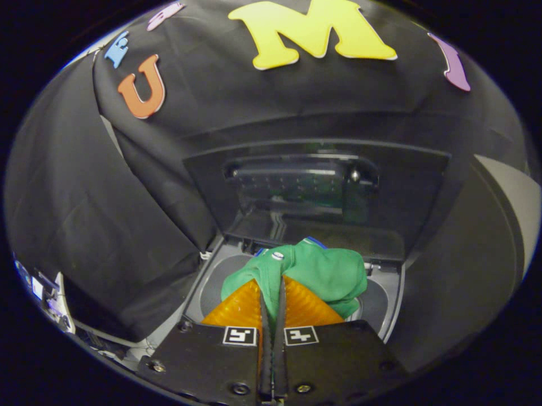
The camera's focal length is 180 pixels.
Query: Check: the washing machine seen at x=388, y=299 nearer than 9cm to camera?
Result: No.
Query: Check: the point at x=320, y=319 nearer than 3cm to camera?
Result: No.
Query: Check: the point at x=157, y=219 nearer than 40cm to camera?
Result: No.
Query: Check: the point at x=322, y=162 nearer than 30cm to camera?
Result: Yes.
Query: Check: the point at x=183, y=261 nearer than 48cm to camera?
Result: No.
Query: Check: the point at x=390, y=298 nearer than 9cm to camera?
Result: No.
